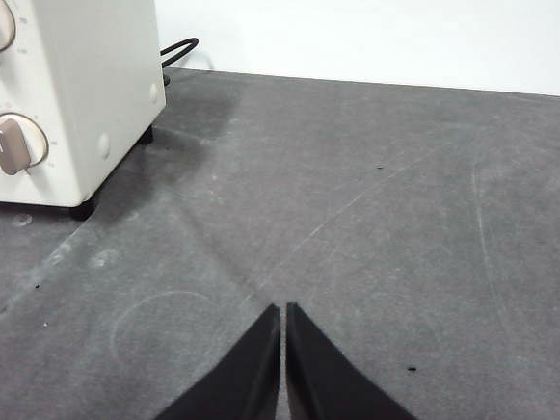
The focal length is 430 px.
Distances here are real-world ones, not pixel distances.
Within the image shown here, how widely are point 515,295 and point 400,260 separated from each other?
0.259 feet

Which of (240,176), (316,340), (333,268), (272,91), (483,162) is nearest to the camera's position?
(316,340)

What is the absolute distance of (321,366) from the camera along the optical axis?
8.5 centimetres

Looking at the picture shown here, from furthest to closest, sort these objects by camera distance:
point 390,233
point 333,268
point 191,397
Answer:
point 390,233, point 333,268, point 191,397

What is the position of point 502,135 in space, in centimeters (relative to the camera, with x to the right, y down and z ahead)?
(27.1, -9.1, 53.3)

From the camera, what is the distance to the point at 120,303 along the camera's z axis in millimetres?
276

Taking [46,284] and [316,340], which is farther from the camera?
[46,284]

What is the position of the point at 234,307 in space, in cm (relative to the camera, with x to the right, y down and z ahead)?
(-2.9, 6.3, 27.9)

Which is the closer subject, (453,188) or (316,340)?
(316,340)

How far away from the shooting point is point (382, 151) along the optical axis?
48.1cm

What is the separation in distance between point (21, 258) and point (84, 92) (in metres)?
0.124

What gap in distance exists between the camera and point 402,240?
34.7 cm

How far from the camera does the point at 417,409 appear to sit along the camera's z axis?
8.92 inches

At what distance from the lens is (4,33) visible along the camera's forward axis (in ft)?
0.808

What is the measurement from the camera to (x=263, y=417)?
9.1 cm

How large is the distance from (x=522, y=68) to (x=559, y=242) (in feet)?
1.291

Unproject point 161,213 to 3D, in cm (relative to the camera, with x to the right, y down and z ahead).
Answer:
(-9.8, 0.3, 36.1)

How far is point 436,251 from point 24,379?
0.927 feet

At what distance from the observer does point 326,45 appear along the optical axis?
0.652m

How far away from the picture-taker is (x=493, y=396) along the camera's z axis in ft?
0.770

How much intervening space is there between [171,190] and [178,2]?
0.381m

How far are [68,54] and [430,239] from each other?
0.957 feet
